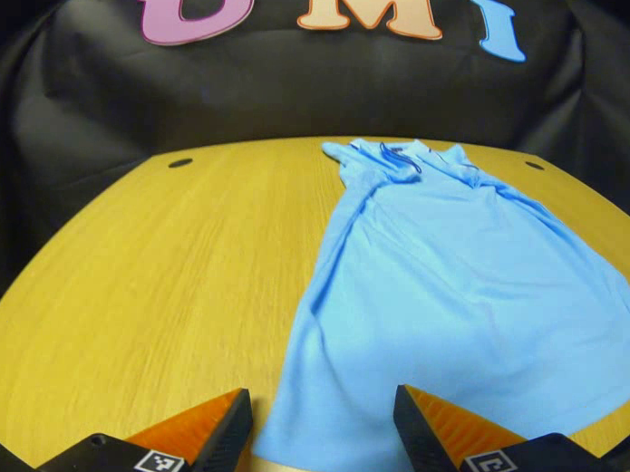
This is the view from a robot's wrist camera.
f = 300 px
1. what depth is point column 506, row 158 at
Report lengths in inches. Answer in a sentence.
From where the picture was taken, point column 506, row 158 is about 22.3 inches away.
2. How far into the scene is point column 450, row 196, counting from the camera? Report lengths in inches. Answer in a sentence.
In this image, the depth of point column 450, row 196 is roughly 13.7 inches.
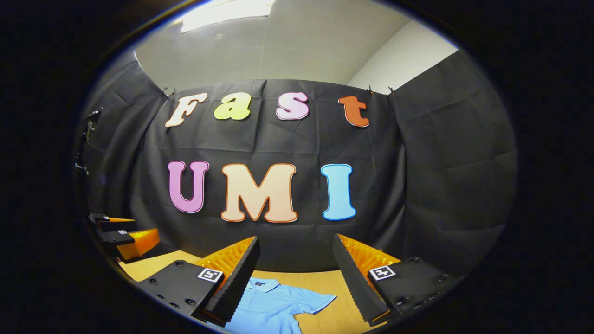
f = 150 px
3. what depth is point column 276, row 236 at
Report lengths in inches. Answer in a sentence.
From where the picture was taken, point column 276, row 236 is about 24.3 inches away.
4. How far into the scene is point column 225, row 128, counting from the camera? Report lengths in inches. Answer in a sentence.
In this image, the depth of point column 225, row 128 is roughly 27.7 inches.
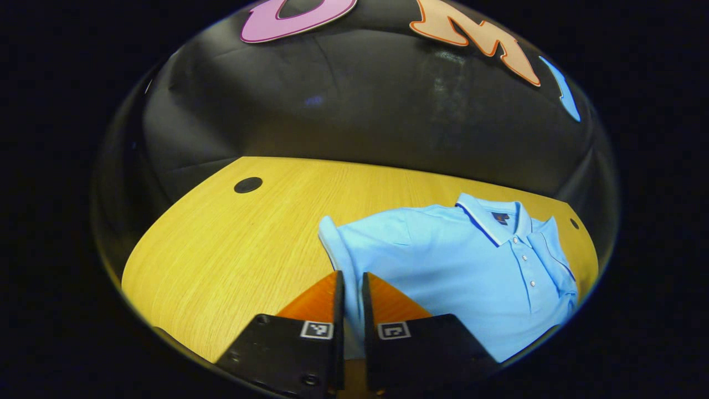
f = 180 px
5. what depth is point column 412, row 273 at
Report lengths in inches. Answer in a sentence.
From where the picture was taken, point column 412, row 273 is about 5.7 inches away.
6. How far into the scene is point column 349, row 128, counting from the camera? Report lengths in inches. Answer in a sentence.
In this image, the depth of point column 349, row 128 is roughly 11.3 inches.
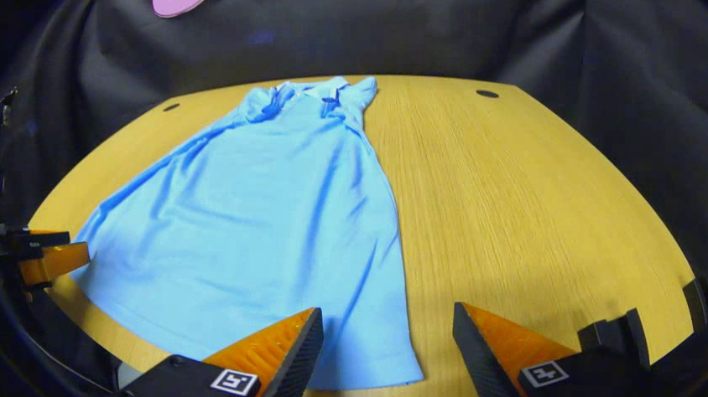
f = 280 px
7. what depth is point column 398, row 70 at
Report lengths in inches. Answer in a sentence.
From where the picture was taken, point column 398, row 70 is about 25.0 inches away.
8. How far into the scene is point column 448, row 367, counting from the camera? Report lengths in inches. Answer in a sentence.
In this image, the depth of point column 448, row 367 is roughly 5.1 inches.
